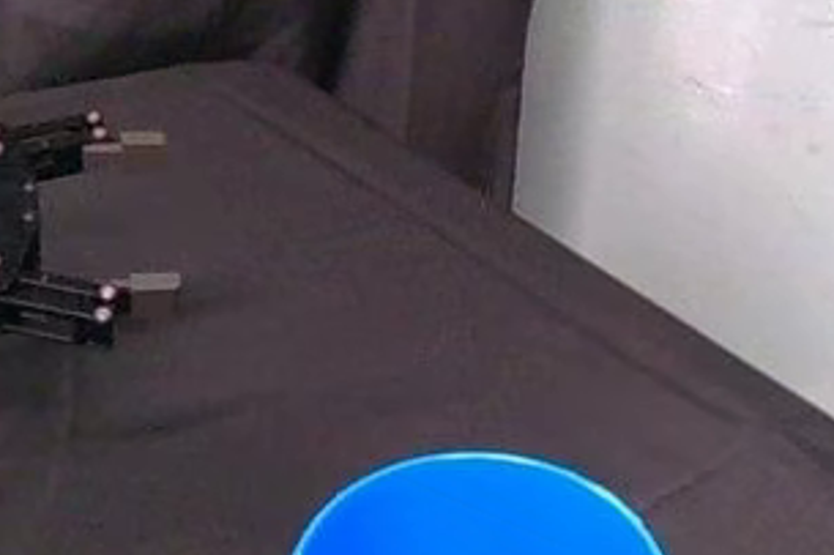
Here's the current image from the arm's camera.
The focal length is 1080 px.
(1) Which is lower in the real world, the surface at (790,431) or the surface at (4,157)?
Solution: surface at (790,431)
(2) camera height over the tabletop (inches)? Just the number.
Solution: 12.0
